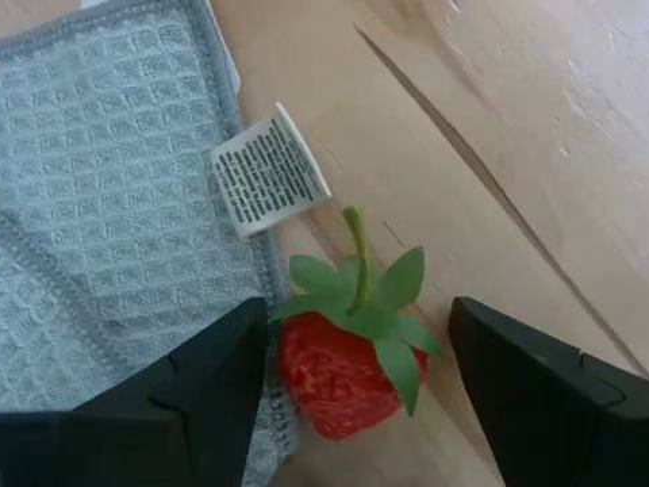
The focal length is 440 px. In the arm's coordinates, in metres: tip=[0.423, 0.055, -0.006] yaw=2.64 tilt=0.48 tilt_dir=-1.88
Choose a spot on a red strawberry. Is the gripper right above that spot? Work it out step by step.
Red strawberry: pixel (354, 346)
Spot straight below the gripper: (373, 317)
Error right in the picture ≈ -0.004 m
Error up in the picture ≈ -0.006 m
Picture right, in the arm's axes = (cos(yaw), sin(yaw)) = (cos(2.64), sin(2.64)) = (-0.877, 0.481)
Picture up, in the arm's axes = (-sin(yaw), cos(yaw)) = (-0.481, -0.877)
Move = error right × picture right + error up × picture up = -0.004 × (-0.877, 0.481) + (-0.006) × (-0.481, -0.877) = (0.006, 0.003) m
Goal = tip + move = (0.423, 0.055) + (0.006, 0.003) = (0.429, 0.058) m
Distance to move = √(0.006² + 0.003²) = 0.007 m
Lined up (within 0.02 m)? 0.007 < 0.02, so yes
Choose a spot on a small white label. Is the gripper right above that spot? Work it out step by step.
Small white label: pixel (265, 167)
Spot straight below the gripper: (373, 317)
Error right in the picture ≈ -0.026 m
Error up in the picture ≈ 0.036 m
Picture right, in the arm's axes = (cos(yaw), sin(yaw)) = (cos(2.64), sin(2.64)) = (-0.877, 0.481)
Picture up, in the arm's axes = (-sin(yaw), cos(yaw)) = (-0.481, -0.877)
Move = error right × picture right + error up × picture up = -0.026 × (-0.877, 0.481) + 0.036 × (-0.481, -0.877) = (0.005, -0.044) m
Goal = tip + move = (0.423, 0.055) + (0.005, -0.044) = (0.428, 0.011) m
Distance to move = √(0.005² + (-0.044)²) = 0.044 m
Lined up (within 0.02 m)? 0.044 ≥ 0.02, so no
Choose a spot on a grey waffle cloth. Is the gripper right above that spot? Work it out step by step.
Grey waffle cloth: pixel (72, 115)
Spot straight below the gripper: (373, 317)
Error right in the picture ≈ -0.081 m
Error up in the picture ≈ 0.054 m
Picture right, in the arm's axes = (cos(yaw), sin(yaw)) = (cos(2.64), sin(2.64)) = (-0.877, 0.481)
Picture up, in the arm's axes = (-sin(yaw), cos(yaw)) = (-0.481, -0.877)
Move = error right × picture right + error up × picture up = -0.081 × (-0.877, 0.481) + 0.054 × (-0.481, -0.877) = (0.045, -0.086) m
Goal = tip + move = (0.423, 0.055) + (0.045, -0.086) = (0.468, -0.031) m
Distance to move = √(0.045² + (-0.086)²) = 0.097 m
Lined up (within 0.02 m)? 0.097 ≥ 0.02, so no
